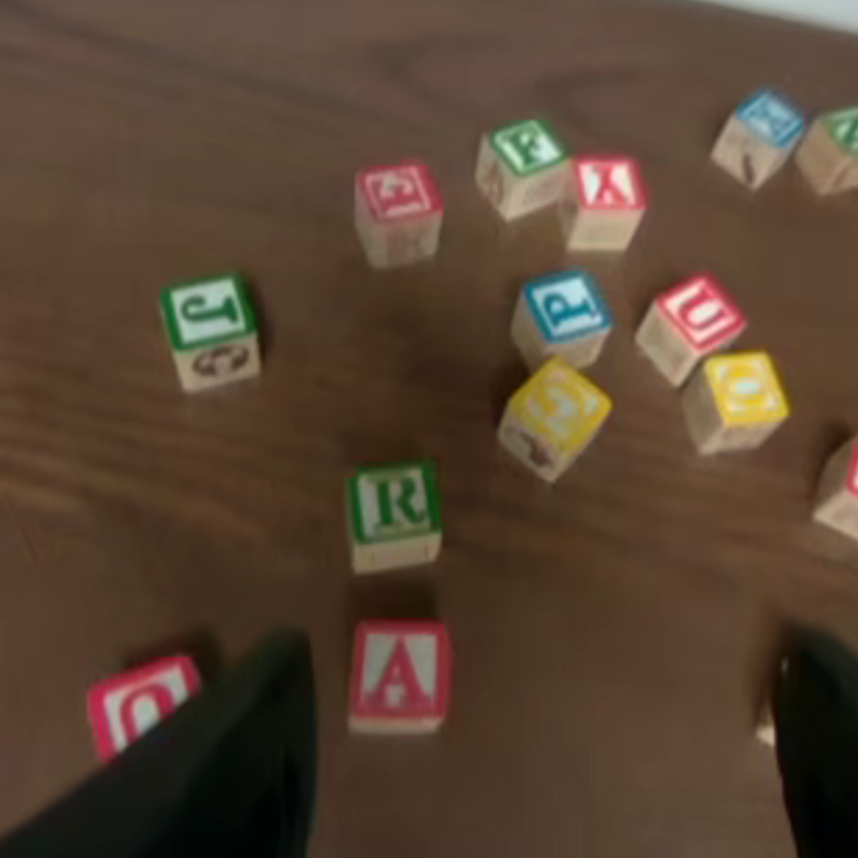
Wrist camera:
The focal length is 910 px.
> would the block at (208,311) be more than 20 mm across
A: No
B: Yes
B
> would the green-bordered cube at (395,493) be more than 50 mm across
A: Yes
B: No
B
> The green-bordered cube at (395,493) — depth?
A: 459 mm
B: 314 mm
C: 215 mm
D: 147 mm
B
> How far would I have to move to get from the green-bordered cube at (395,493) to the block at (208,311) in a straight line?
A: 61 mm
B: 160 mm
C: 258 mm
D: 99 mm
D
